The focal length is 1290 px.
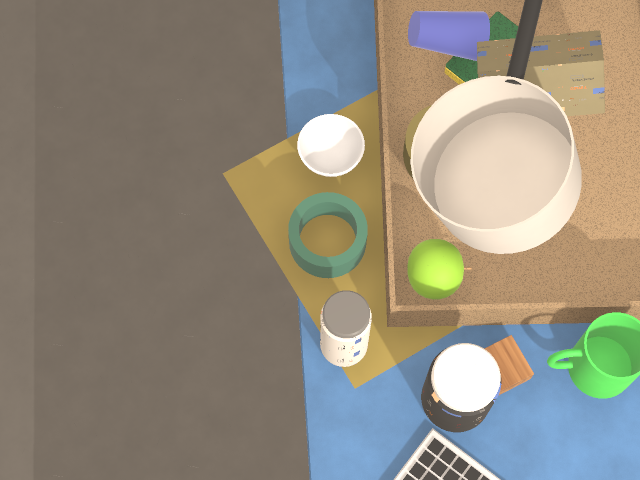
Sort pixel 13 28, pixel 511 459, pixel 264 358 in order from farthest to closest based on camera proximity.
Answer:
pixel 13 28 > pixel 264 358 > pixel 511 459

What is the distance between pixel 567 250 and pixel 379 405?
32.9 cm

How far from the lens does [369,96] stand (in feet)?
5.90

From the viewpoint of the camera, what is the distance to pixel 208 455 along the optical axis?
2280mm

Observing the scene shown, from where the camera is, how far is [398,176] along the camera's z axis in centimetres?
175.4

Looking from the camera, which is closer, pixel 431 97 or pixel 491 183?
pixel 491 183

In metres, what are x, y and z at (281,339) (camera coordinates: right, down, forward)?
(-0.070, 0.181, 2.350)

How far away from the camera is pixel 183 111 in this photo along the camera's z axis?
2.50 metres

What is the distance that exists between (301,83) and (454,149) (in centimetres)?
24.9

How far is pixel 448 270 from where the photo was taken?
1633 millimetres

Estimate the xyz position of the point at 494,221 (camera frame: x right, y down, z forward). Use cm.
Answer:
(22.4, -2.4, 165.8)

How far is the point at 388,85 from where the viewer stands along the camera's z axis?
1.80 metres

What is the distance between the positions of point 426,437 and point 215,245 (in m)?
0.88

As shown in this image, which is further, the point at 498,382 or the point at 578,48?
the point at 578,48

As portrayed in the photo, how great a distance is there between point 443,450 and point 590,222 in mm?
373

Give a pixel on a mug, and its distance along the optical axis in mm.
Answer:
(607, 353), 1673 mm

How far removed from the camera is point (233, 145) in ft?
8.12

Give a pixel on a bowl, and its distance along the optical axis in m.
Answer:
(331, 145), 1.768 m

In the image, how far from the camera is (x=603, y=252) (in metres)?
1.72
